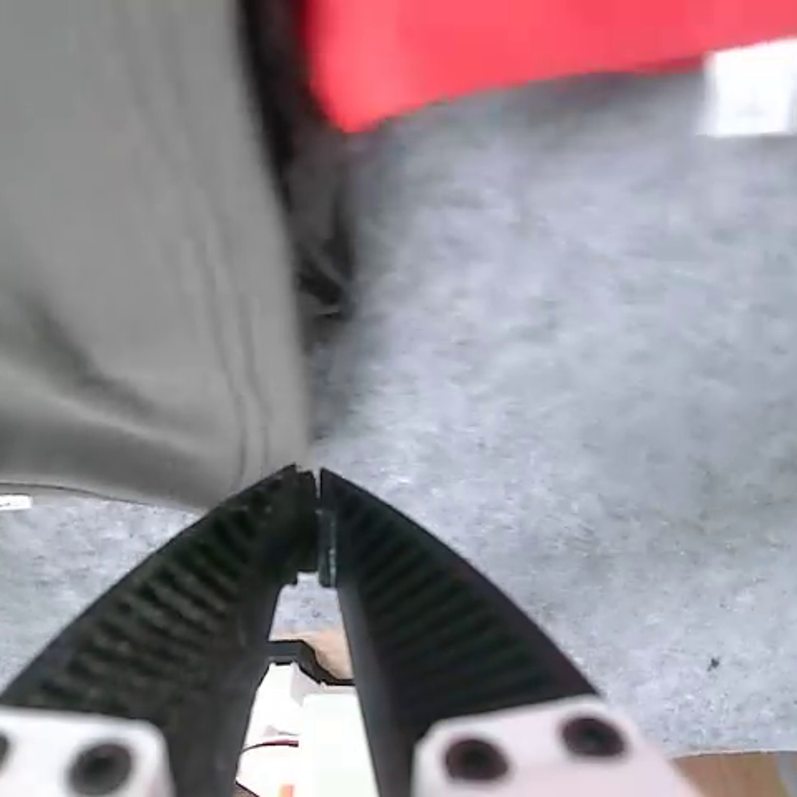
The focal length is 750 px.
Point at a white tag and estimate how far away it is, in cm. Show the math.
Position in the image: (761, 83)
Edges: (763, 43), (767, 135)
Size in pixels = √((767 − 763)² + (135 − 43)²) = 92 px
Physical size ≈ 1.6 cm
Distance = focal length × physical size / size in pixels = 750 × 1.6 / 92 = 13.0 cm
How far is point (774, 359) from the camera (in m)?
0.18
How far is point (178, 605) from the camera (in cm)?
9.8
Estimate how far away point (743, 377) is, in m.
0.19
